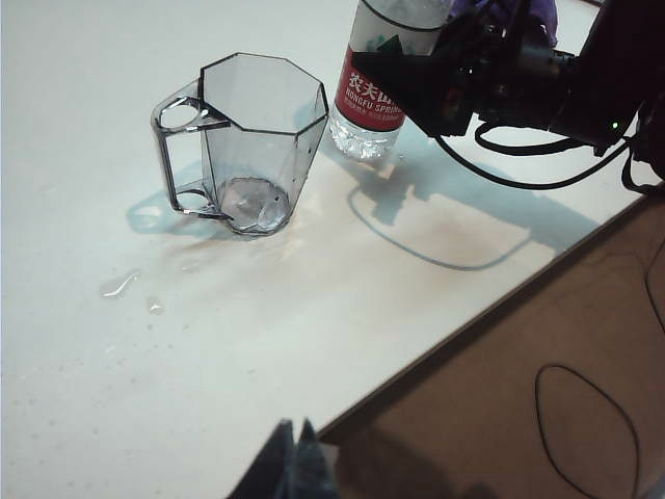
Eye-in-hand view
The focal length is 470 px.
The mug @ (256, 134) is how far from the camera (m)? Estimated at 0.277 m.
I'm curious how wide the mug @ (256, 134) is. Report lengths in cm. Probably around 10.1 cm.
